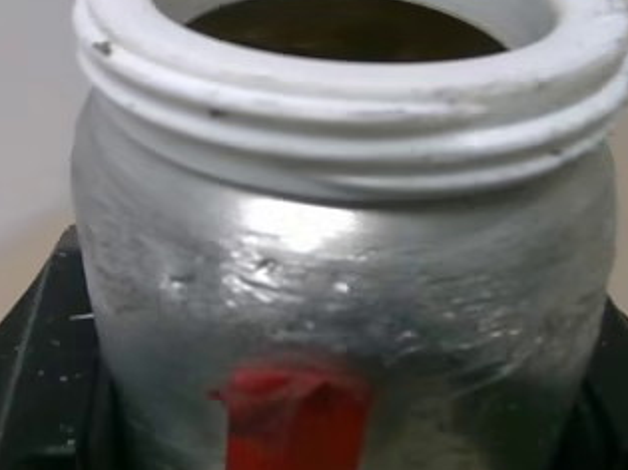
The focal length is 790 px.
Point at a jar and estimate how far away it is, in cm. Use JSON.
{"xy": [349, 255], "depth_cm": 5.3}
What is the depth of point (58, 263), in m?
0.074
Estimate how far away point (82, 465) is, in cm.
5.8
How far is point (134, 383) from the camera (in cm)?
6.1
